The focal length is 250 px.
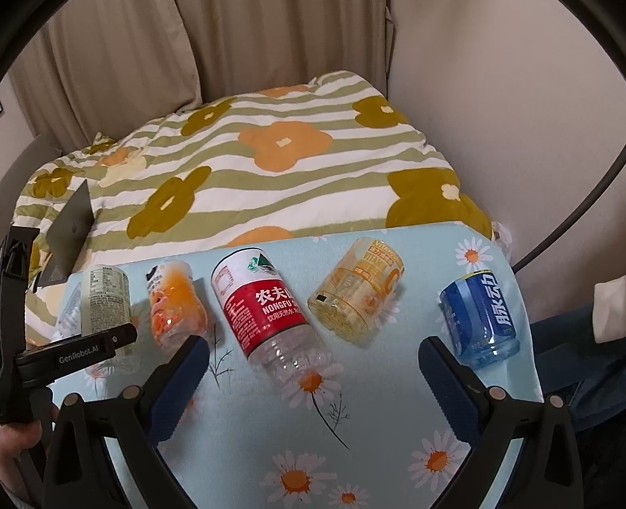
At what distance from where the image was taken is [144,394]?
0.06 meters

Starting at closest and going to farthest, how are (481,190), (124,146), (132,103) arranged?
(481,190) < (124,146) < (132,103)

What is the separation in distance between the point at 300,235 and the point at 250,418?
32.1 centimetres

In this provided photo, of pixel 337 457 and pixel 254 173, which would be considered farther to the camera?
pixel 254 173

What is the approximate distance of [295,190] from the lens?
600mm

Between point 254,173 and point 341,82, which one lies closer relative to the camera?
point 254,173

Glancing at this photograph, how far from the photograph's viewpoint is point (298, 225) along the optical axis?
18.12 inches

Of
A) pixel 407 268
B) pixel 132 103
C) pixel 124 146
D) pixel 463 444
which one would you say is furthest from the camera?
pixel 132 103

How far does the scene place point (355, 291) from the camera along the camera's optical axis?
20.1cm

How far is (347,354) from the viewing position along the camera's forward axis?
226 mm

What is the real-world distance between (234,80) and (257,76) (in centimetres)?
13.1

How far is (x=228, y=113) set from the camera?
83.5 centimetres

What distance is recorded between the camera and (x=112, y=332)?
0.15 metres

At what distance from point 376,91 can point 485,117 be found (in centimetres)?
50.7

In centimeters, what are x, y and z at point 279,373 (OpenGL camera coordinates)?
(-3.2, -11.3, -21.8)

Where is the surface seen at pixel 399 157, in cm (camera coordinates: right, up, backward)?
(22.6, 25.7, -59.6)

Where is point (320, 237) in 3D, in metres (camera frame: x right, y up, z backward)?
(0.009, 0.021, -0.307)

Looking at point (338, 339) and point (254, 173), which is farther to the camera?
point (254, 173)

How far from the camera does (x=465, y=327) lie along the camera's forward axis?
18.8 centimetres

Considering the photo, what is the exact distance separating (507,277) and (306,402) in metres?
0.27

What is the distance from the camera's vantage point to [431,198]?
42.1cm

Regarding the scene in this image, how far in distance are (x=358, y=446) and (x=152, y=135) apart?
1338 mm

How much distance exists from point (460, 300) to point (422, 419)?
119 millimetres
